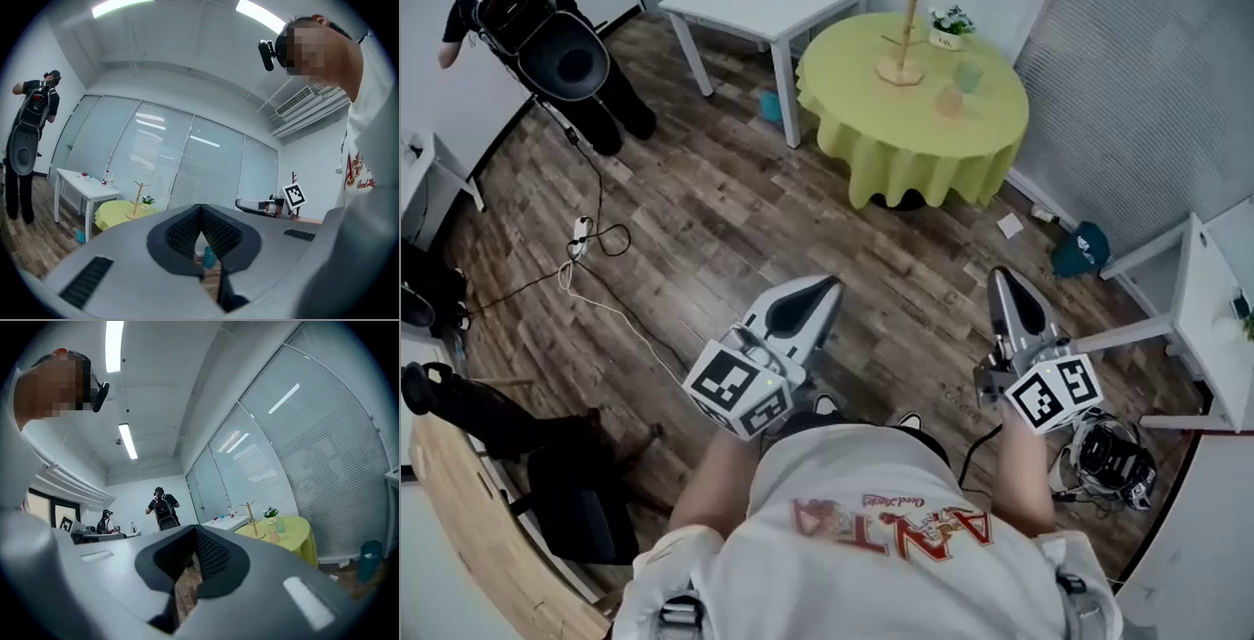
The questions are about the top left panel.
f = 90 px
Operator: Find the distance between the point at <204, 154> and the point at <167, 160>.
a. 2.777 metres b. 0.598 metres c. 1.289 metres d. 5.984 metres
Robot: b.
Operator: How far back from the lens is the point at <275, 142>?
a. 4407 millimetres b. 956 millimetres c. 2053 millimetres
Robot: c.
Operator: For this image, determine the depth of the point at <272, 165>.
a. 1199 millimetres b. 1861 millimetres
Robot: b.
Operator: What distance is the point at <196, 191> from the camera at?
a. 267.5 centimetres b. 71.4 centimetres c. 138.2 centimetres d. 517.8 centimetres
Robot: c.
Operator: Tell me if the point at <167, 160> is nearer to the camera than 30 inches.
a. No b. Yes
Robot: a.
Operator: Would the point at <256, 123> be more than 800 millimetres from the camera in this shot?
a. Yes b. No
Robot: a.
